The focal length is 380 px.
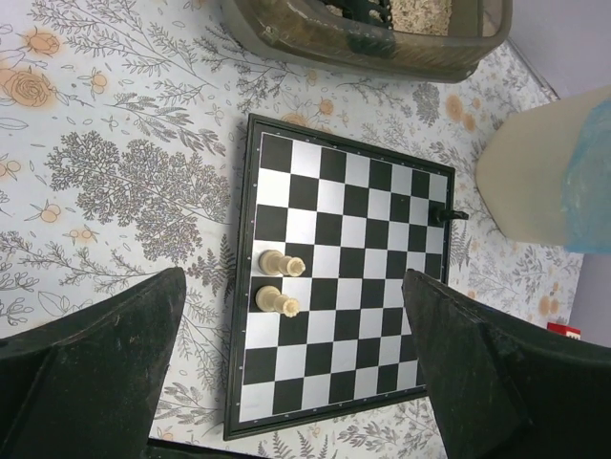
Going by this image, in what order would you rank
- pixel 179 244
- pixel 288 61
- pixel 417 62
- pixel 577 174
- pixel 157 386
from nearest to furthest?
pixel 157 386 < pixel 179 244 < pixel 288 61 < pixel 417 62 < pixel 577 174

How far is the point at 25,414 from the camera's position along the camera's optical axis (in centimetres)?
6.3

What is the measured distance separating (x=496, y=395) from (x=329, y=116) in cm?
39.7

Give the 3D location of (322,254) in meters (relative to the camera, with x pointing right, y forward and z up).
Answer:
(0.026, 0.409, -0.024)

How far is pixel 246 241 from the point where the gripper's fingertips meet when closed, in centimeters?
21.9

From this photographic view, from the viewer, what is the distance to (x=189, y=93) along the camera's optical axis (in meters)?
0.353

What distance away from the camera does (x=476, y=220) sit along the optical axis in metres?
0.588

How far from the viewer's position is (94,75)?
0.311 meters

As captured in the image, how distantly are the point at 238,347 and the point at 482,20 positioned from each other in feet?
1.510

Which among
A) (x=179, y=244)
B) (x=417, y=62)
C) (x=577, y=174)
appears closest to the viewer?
(x=179, y=244)

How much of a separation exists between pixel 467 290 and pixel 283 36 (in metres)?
0.457

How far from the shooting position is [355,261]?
1.421ft

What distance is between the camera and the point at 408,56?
0.395m

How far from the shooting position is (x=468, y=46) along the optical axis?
399 mm

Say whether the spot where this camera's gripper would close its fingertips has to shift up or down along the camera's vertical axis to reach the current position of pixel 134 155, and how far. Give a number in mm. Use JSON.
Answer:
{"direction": "up", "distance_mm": 86}

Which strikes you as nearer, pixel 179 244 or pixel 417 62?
pixel 179 244

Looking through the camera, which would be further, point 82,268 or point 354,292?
point 354,292

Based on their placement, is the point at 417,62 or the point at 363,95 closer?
the point at 417,62

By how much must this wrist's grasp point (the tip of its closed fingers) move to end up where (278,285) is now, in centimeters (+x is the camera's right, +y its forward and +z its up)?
(-1.9, 23.2, -3.5)

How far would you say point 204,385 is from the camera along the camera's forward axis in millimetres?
365

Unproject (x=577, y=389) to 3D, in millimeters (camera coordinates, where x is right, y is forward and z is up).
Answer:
(43, 57, -24)

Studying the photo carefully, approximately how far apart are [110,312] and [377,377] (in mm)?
417

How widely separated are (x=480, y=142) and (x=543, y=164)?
0.111m

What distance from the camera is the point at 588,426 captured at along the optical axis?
5.8cm

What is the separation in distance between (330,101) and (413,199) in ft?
0.533

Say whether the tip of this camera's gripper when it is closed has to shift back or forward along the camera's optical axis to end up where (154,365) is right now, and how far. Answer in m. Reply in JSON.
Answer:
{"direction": "back", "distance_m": 0.032}

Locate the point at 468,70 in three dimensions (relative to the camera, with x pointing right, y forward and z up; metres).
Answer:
(0.209, 0.455, 0.199)
